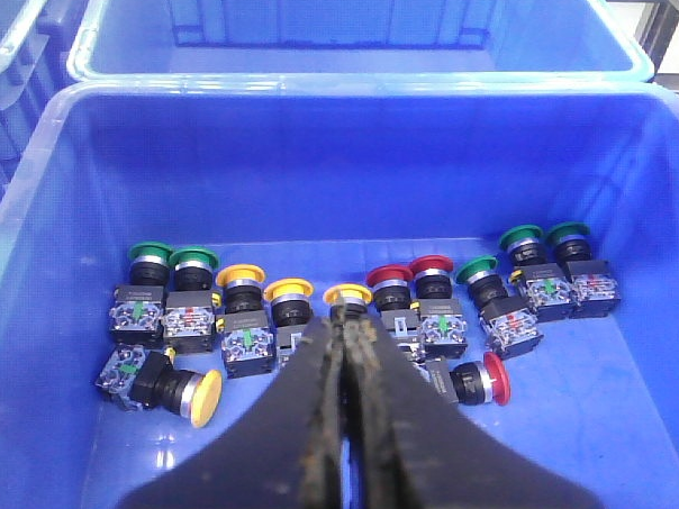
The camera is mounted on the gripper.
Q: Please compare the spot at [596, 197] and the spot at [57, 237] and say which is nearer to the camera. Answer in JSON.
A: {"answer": "spot at [57, 237]"}
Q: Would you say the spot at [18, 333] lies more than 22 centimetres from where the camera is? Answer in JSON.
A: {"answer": true}
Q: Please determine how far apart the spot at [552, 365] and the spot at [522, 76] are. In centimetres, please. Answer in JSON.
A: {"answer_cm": 21.8}
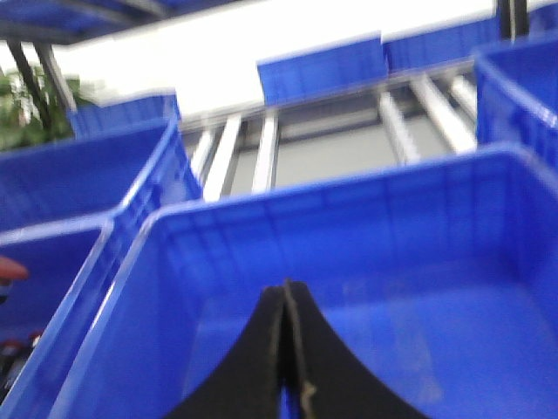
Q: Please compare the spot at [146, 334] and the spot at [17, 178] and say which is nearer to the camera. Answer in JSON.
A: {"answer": "spot at [146, 334]"}
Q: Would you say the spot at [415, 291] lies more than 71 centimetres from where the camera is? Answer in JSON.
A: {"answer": false}
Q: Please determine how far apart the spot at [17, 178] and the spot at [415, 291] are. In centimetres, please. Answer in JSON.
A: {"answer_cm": 80.4}
